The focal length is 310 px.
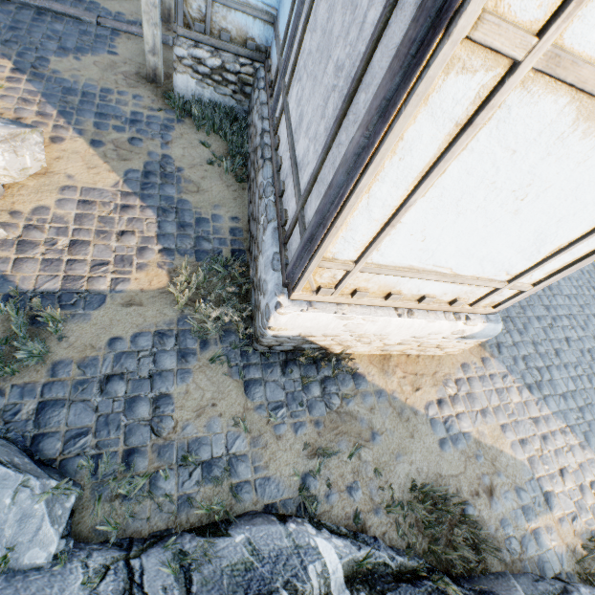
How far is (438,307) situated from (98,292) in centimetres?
418

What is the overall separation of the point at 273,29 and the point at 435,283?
521cm

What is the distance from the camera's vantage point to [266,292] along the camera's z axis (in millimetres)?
3407

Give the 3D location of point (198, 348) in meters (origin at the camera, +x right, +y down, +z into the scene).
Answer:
(-1.21, 0.62, 3.74)

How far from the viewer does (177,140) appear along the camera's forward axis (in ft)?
17.8

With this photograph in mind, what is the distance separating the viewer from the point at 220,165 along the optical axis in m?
5.39

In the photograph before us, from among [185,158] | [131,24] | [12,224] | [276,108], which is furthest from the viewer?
[131,24]

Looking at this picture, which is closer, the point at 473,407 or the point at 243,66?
the point at 473,407

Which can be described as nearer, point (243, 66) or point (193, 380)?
point (193, 380)

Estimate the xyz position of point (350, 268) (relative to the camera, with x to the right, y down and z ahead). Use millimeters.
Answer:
(505, -277, 2907)

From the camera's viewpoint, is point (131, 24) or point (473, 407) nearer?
point (473, 407)

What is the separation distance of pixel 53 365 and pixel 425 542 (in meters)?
4.51

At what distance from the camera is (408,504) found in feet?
11.7

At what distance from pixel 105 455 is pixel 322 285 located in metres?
2.61

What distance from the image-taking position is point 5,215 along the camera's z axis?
12.4 feet

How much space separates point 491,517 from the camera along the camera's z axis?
152 inches

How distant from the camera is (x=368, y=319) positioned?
11.7ft

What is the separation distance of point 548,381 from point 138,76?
374 inches

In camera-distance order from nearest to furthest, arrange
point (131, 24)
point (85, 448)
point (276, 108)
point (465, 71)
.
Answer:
point (465, 71), point (85, 448), point (276, 108), point (131, 24)

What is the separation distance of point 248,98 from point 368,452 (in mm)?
6495

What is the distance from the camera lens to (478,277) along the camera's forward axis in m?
3.38

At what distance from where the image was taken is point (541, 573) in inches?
146

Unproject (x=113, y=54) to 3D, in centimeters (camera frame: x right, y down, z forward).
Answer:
(-359, -475, 603)
